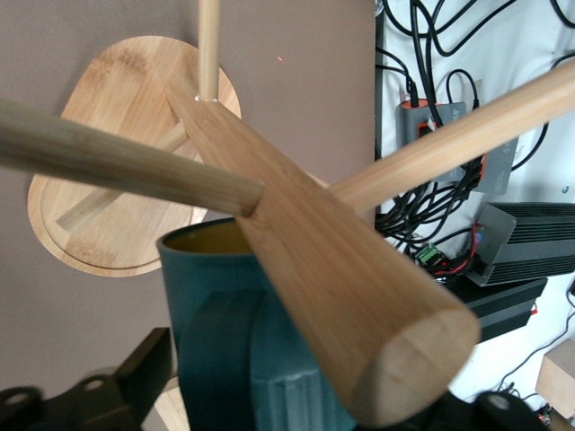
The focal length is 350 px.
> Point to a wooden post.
(332, 297)
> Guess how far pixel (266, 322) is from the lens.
88 mm.
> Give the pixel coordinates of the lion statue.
I can't spot any lion statue.
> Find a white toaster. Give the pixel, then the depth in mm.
This image doesn't seem to have a white toaster in it.
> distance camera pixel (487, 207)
518 mm, roughly.
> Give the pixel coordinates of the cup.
(225, 306)
